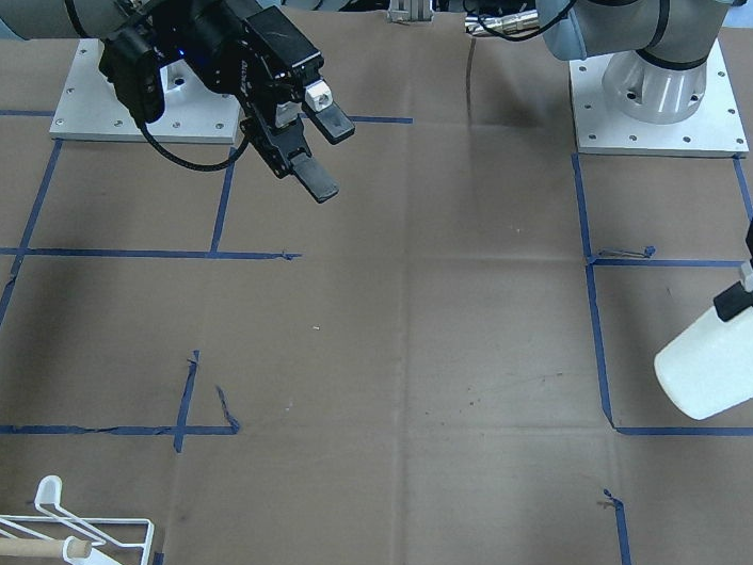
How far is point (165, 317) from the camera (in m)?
0.91
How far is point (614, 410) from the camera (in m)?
0.88
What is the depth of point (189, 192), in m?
1.01
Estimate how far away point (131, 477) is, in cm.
81.2
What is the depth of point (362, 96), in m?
1.11
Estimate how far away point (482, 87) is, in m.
1.12
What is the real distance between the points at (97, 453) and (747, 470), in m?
0.73
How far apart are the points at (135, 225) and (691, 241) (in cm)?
74.0
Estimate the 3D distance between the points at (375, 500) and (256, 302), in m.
0.30
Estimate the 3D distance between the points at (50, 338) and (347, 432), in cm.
38.1
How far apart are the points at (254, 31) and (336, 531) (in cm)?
50.8
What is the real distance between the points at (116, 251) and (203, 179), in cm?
15.4
